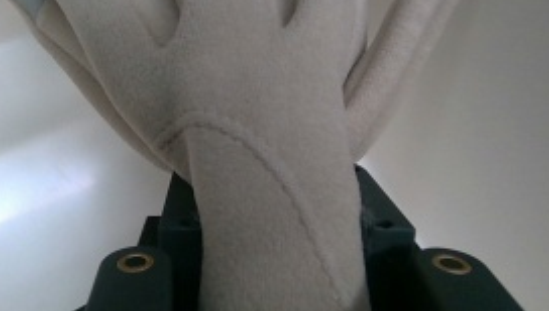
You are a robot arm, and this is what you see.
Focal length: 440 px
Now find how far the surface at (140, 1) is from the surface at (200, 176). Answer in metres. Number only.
0.047
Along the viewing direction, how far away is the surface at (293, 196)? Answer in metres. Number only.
0.079
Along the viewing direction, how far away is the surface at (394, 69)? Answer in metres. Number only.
0.137
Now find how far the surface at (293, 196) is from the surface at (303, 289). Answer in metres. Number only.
0.016
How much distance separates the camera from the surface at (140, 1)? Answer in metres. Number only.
0.099
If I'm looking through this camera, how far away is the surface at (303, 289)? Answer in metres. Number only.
0.073
